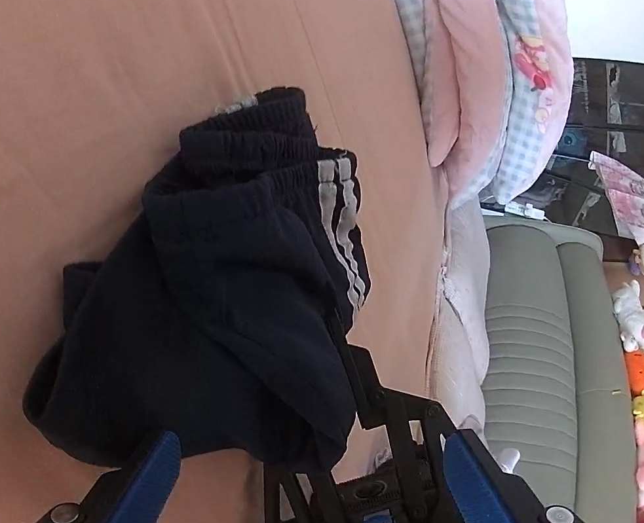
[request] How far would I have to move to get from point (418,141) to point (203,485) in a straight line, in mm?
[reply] approx. 687mm
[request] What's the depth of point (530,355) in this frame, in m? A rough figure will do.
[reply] approx. 1.04m
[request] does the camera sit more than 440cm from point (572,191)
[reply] nope
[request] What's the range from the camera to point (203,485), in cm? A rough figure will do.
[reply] approx. 15cm
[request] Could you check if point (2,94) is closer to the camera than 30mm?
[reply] nope
